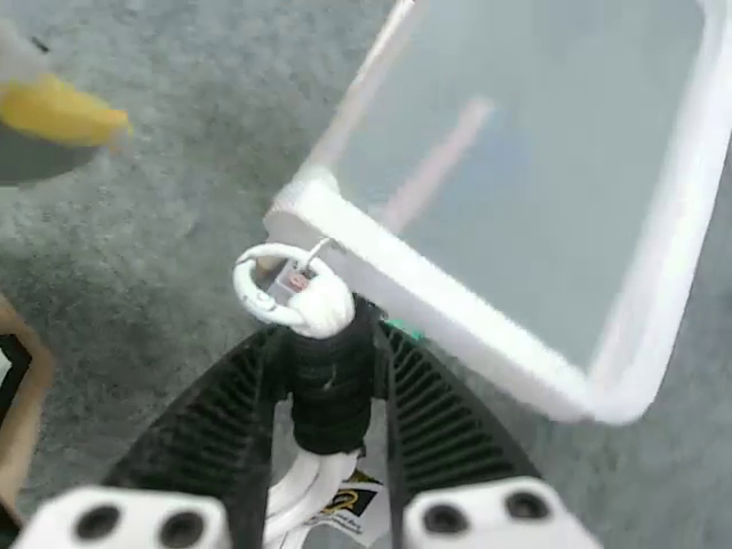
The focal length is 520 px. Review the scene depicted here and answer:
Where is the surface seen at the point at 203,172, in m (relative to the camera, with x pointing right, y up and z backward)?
(-0.062, 0.039, -0.207)

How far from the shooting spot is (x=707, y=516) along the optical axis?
0.226 meters

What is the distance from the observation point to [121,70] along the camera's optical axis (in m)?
0.200

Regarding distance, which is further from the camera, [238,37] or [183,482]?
[238,37]

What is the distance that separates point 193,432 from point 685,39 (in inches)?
9.01

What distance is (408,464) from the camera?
8.8 cm

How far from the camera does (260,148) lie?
0.680ft

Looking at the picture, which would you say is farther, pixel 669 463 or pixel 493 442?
pixel 669 463

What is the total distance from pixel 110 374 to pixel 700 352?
0.246 meters

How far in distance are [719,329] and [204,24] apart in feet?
0.802

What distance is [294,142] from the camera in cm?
20.7

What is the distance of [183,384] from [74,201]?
84 mm

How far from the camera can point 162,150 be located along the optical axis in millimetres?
205

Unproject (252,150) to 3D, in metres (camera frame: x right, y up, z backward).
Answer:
(-0.043, 0.047, -0.207)

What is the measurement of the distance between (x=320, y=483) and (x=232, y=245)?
0.379 ft

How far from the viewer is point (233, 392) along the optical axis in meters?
0.102

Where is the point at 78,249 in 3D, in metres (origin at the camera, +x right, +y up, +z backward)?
(-0.111, 0.008, -0.206)

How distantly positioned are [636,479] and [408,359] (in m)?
0.168

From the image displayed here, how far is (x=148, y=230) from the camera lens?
20.8cm

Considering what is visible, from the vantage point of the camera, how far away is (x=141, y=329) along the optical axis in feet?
0.694

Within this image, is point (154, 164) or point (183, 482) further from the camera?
point (154, 164)
